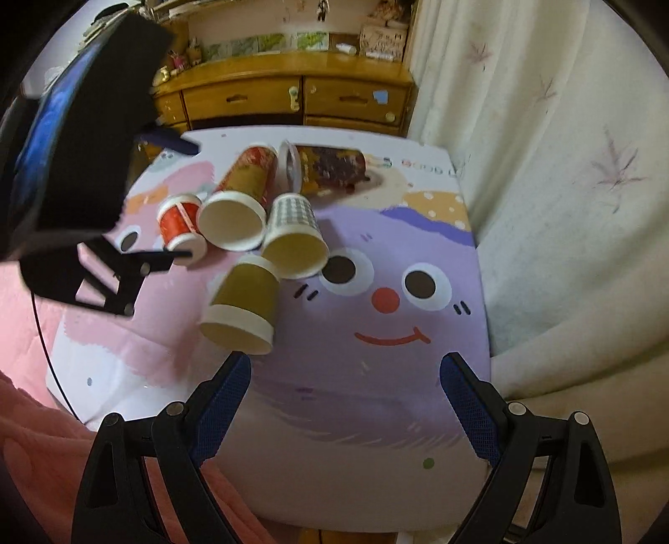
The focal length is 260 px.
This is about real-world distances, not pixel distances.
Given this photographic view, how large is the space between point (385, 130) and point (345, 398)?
114.6 cm

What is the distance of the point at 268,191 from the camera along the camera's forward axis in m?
0.336

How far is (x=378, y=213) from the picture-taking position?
407mm

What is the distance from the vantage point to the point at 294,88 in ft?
2.863

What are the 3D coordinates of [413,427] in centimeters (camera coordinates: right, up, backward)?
(8.2, -15.9, -25.5)

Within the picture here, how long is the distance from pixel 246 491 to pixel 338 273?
299 mm

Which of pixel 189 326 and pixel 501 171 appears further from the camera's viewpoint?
pixel 501 171

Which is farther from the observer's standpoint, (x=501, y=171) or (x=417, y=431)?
(x=501, y=171)

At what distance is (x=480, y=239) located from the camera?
41.4cm

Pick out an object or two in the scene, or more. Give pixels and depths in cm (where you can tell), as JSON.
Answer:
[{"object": "cartoon-face table mat", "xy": [376, 398], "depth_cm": 26.9}, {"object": "small red cup", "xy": [180, 224], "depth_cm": 28.5}, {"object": "large red-brown cup", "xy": [241, 201], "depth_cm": 27.3}, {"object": "brown cup", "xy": [243, 301], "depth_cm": 24.1}, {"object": "grey checked cup", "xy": [295, 234], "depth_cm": 28.0}, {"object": "cream curtain", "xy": [564, 188]}]

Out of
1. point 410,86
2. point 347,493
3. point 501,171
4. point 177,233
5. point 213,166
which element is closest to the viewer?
point 347,493

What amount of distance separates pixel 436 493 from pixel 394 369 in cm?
16.9

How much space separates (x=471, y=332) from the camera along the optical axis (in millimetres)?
319

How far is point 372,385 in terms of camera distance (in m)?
0.276

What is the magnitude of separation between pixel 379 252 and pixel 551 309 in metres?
0.255

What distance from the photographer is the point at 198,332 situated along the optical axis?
0.931 feet

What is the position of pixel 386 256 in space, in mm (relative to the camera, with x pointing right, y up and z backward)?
(64, 44, -365)

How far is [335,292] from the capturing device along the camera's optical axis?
328 mm
